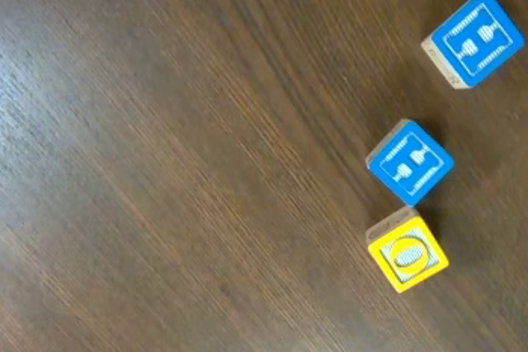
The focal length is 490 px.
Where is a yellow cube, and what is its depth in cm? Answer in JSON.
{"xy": [403, 247], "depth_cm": 24.5}
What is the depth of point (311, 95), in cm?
25.8
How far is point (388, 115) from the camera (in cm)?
25.8
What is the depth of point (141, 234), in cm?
28.8
